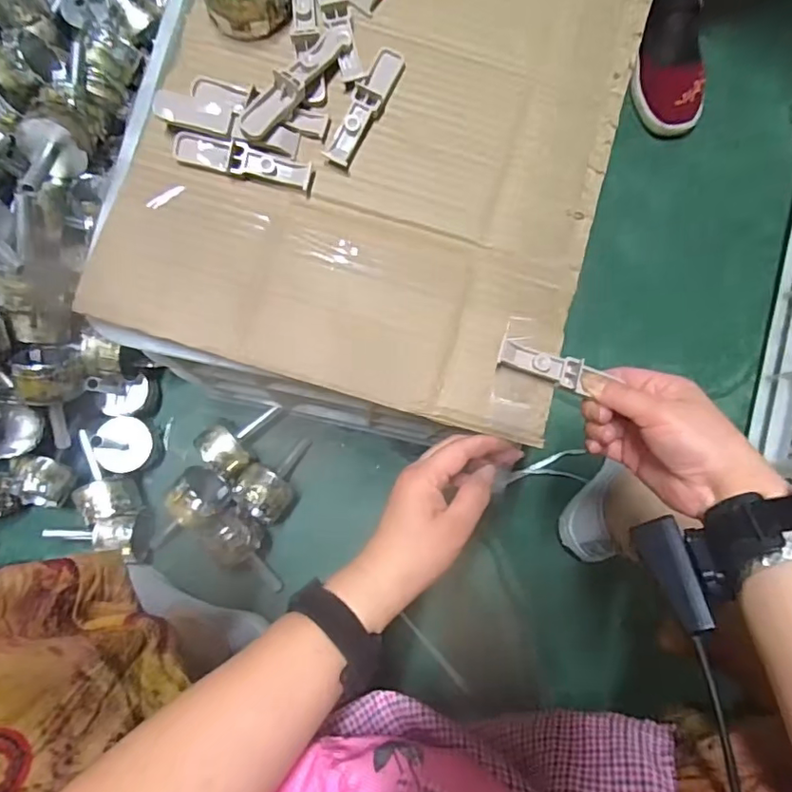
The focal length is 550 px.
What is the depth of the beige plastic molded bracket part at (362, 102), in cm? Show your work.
Edge pixels: (394, 51), (332, 165)
Physical size ≈ 9.4 cm
Apparent size = √((394 − 332)² + (165 − 51)²) = 130 px
Depth = focal length × physical size ÷ apparent size = 550 × 9.4 ÷ 130 = 39.8 cm
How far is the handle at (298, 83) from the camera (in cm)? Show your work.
Edge pixels: (339, 29), (244, 138)
Physical size ≈ 10.3 cm
Apparent size = √((339 − 244)² + (138 − 29)²) = 145 px
Depth = focal length × physical size ÷ apparent size = 550 × 10.3 ÷ 145 = 39.1 cm
